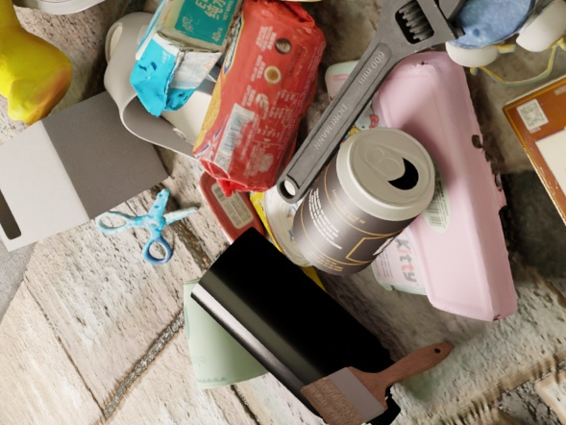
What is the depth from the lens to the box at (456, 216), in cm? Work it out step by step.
Opposite edges: (421, 52), (451, 314)
True span parallel to the image plane ≈ 20.4 cm
Span in the image = sqrt((451 - 421)^2 + (314 - 52)^2) = 264 px
Focal length ≈ 880 px
Distance from the camera = focal length * true span / span in the image = 880 * 20.4 / 264 = 68.0 cm
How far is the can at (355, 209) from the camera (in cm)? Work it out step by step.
Opposite edges: (303, 256), (419, 141)
True span parallel to the image plane ≈ 12.2 cm
Span in the image = sqrt((419 - 303)^2 + (256 - 141)^2) = 163 px
Distance from the camera = focal length * true span / span in the image = 880 * 12.2 / 163 = 65.9 cm
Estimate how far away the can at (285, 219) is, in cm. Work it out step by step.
Opposite edges: (277, 185), (297, 265)
True span parallel to the image plane ≈ 7.2 cm
Span in the image = sqrt((297 - 277)^2 + (265 - 185)^2) = 82 px
Distance from the camera = focal length * true span / span in the image = 880 * 7.2 / 82 = 77.3 cm
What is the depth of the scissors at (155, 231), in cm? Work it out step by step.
Opposite edges: (98, 216), (171, 258)
True span parallel to the image plane ≈ 9.3 cm
Span in the image = sqrt((171 - 98)^2 + (258 - 216)^2) = 84 px
Distance from the camera = focal length * true span / span in the image = 880 * 9.3 / 84 = 97.4 cm
